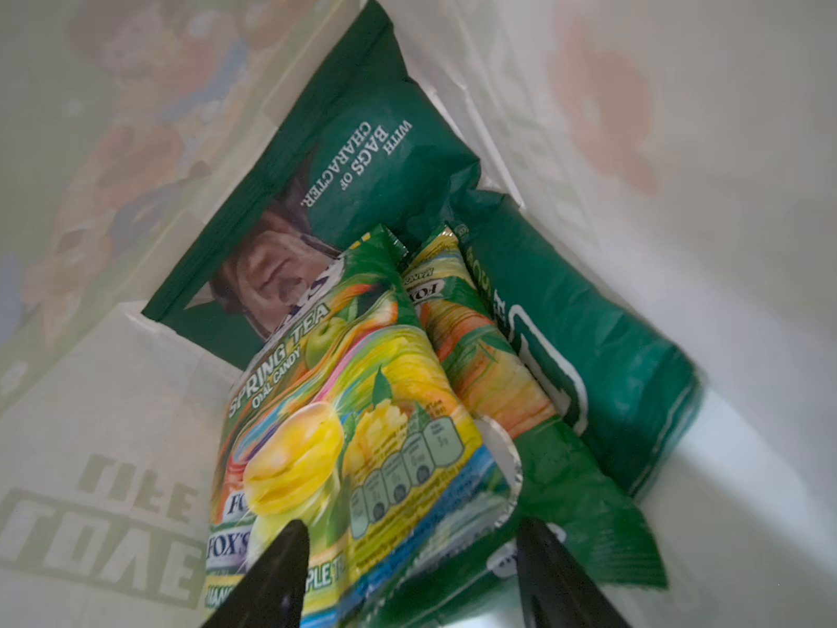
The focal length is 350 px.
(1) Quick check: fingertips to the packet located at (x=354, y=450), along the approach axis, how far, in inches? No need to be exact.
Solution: 1 inch.
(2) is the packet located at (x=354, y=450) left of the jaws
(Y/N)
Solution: Y.
